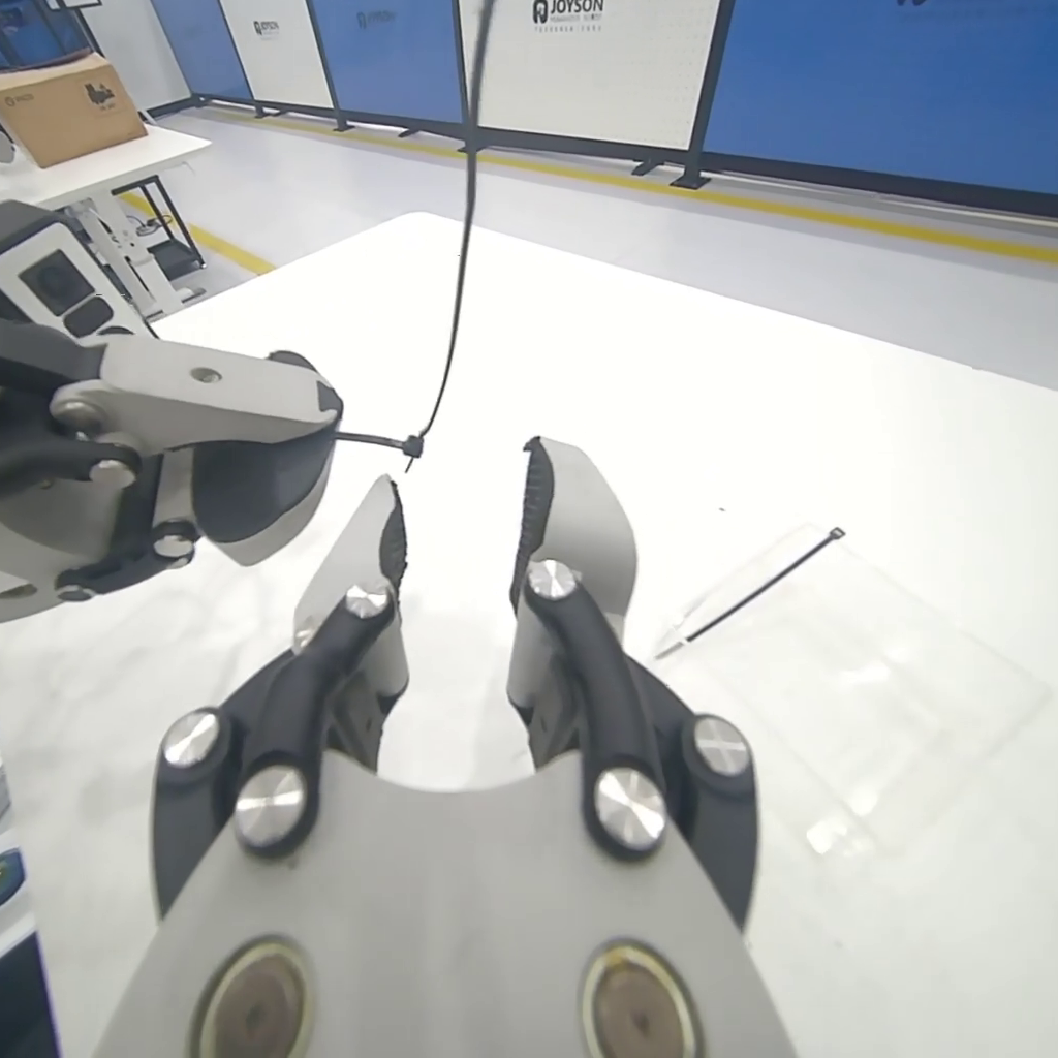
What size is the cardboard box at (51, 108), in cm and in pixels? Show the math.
Real size ≈ 30.1 cm
Opposite edges: (3, 124), (123, 86)
Apparent size = √((123 − 3)² + (124 − 86)²) = 126 px
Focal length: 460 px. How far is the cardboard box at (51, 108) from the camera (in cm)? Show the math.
Depth = focal length × real size ÷ apparent size = 460 × 30.1 ÷ 126 = 109.9 cm
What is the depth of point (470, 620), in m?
0.247
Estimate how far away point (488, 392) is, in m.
0.369
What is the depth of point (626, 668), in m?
0.073
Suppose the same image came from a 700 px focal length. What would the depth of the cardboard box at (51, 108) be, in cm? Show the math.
Depth = focal length × real size ÷ apparent size = 700 × 30.1 ÷ 126 = 167.2 cm
